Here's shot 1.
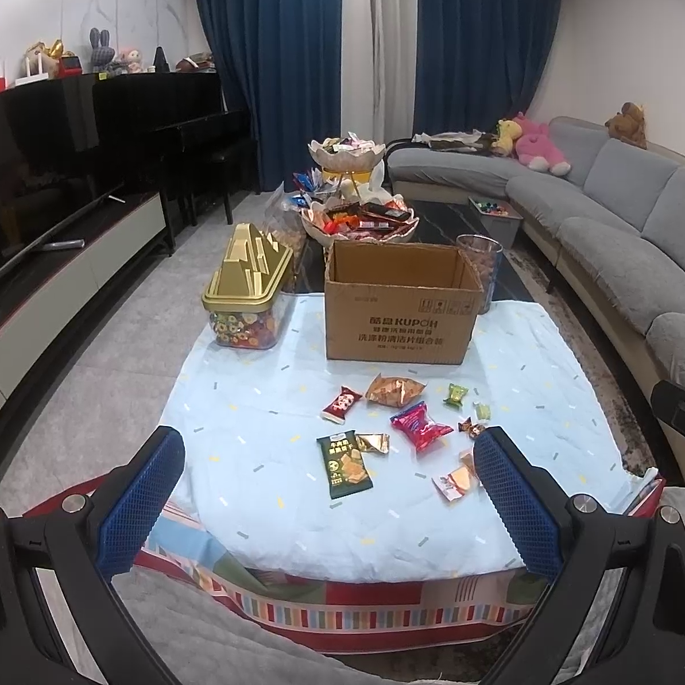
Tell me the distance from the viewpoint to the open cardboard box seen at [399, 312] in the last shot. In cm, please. 50.9 cm.
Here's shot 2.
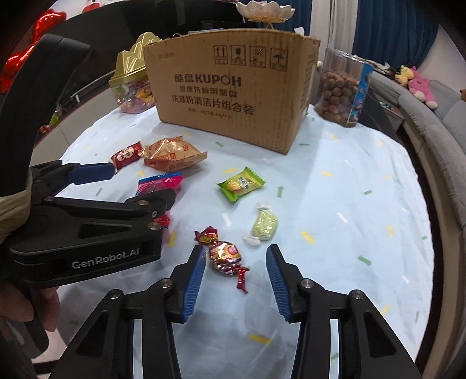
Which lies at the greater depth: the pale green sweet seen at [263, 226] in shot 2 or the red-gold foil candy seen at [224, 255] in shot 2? The pale green sweet.
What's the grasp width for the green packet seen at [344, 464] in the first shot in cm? 4.8 cm.
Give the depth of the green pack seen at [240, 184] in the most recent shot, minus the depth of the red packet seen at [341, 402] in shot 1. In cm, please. -31.9 cm.
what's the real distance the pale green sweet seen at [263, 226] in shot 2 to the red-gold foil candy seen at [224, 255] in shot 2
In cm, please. 4.3 cm.
